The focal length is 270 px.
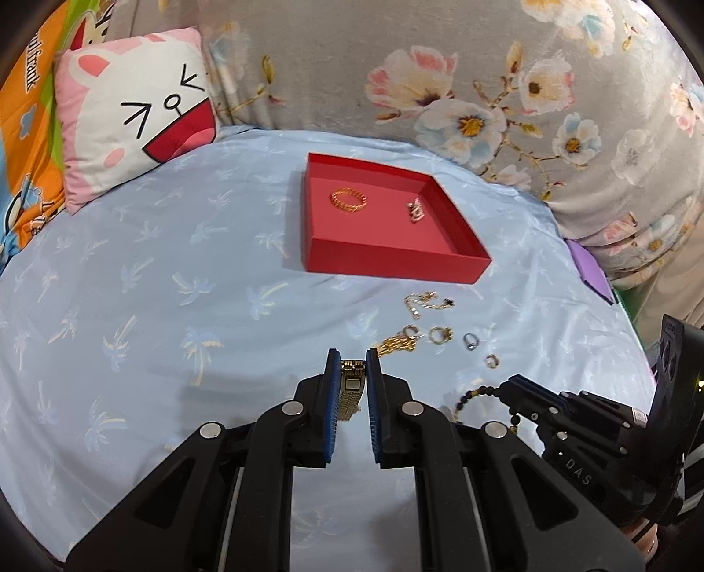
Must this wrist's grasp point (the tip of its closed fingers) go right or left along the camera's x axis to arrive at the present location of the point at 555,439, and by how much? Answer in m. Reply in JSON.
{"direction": "right", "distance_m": 0.115}

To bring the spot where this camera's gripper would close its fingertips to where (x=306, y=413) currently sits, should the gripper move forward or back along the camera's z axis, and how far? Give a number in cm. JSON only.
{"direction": "back", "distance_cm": 6.0}

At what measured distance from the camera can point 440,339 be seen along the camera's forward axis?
0.283m

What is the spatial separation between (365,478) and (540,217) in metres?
0.788

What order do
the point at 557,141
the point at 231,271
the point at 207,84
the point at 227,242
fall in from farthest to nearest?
the point at 557,141 > the point at 207,84 > the point at 227,242 > the point at 231,271

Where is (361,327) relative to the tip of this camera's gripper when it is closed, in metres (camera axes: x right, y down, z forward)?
(0.010, 0.007, 0.138)

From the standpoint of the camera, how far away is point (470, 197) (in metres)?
0.536

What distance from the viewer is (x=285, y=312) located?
0.258m

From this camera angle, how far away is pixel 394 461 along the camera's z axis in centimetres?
6.1

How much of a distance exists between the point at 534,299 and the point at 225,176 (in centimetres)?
57.0

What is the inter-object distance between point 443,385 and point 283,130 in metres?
0.620

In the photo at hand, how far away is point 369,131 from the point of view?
1.863 feet

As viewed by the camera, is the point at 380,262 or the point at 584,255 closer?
the point at 380,262

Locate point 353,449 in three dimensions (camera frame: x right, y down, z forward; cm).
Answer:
(0.1, 12.9, 18.6)

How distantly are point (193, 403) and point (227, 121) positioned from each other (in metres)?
0.637

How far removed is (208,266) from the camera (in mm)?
269

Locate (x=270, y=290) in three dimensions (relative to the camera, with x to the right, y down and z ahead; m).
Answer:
(-0.084, 0.005, 0.271)

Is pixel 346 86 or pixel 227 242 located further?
pixel 346 86

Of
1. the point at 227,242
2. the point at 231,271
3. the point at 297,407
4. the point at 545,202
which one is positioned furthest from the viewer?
the point at 545,202

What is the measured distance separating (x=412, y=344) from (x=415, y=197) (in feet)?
1.092

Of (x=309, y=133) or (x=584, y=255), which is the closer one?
(x=309, y=133)

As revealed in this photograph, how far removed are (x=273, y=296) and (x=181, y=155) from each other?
388mm

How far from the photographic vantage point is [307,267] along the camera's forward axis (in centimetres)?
29.7

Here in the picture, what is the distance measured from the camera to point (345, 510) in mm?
149

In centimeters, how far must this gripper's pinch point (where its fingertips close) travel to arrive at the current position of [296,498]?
12.7

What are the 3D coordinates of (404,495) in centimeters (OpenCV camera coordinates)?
(4.2, 16.7, 16.5)

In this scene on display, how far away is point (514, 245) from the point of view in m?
0.482
